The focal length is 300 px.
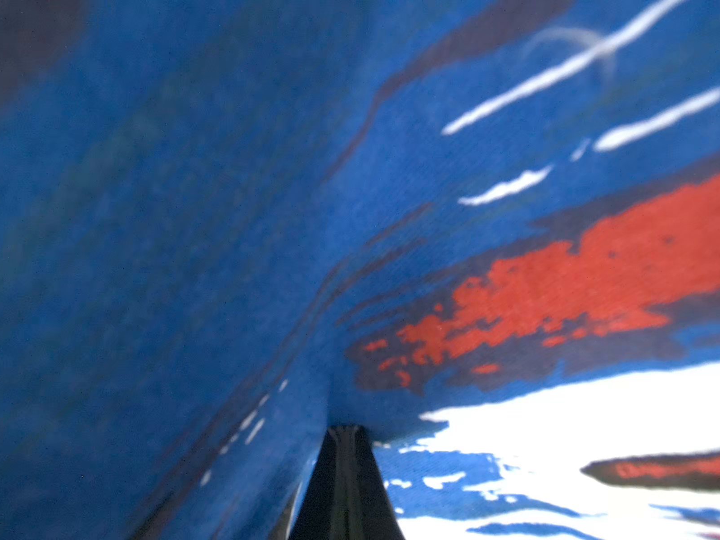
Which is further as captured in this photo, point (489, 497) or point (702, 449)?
point (489, 497)

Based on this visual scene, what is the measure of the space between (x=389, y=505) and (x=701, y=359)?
0.07 meters

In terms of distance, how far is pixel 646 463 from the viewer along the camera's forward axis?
7.5 centimetres

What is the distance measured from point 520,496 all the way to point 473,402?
3.7cm

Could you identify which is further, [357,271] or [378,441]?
[378,441]

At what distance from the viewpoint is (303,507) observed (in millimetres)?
63

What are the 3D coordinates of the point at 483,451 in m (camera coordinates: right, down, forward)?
(0.033, 0.046, 0.085)

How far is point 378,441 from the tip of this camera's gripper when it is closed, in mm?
12

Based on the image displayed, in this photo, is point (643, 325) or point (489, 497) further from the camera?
point (489, 497)

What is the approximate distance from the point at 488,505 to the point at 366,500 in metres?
0.05

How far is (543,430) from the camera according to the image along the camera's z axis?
77 millimetres

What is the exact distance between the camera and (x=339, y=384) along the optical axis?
0.272ft

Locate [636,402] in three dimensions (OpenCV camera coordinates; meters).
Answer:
(0.059, 0.027, 0.068)

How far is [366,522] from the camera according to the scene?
6.1 centimetres

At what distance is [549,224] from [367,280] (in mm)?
36

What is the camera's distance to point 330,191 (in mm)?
58

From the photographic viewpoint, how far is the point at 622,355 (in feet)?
0.21

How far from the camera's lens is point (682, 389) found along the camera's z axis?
2.54 inches

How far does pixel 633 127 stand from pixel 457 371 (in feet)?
0.18

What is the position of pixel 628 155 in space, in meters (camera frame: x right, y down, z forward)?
(0.040, -0.016, 0.048)

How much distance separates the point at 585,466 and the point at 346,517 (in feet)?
0.20

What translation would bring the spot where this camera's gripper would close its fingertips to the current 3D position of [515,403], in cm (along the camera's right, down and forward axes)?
(4.2, -2.0, -2.0)

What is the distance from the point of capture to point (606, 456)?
0.251 ft
